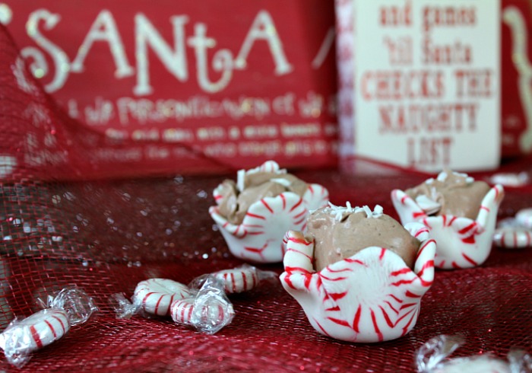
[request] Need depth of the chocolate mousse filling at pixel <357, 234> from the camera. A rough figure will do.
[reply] approximately 308 millimeters
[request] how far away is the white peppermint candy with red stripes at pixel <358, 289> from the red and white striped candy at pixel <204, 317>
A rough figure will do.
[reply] approximately 58 millimeters
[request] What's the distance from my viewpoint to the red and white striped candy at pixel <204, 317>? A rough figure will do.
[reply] approximately 317 millimeters
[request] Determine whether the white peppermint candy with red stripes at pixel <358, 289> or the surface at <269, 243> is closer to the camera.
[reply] the white peppermint candy with red stripes at pixel <358, 289>
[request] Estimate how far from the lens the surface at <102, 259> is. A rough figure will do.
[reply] approximately 380 millimeters
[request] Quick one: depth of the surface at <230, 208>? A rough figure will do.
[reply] approximately 402 millimeters
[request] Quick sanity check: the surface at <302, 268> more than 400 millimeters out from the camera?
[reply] no
